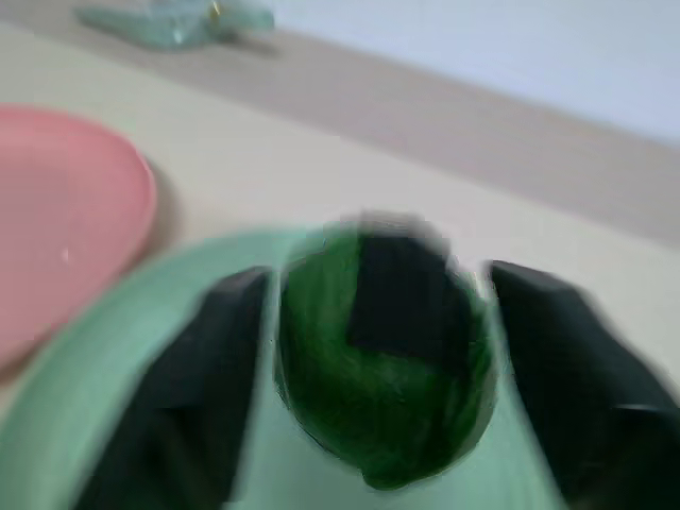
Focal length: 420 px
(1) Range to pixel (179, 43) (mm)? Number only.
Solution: 422
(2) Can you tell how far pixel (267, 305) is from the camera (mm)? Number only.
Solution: 91
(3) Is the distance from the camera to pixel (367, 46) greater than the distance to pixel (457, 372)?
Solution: yes
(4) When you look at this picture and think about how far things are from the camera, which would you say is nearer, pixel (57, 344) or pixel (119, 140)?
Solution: pixel (57, 344)
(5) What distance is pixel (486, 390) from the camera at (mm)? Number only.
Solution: 81
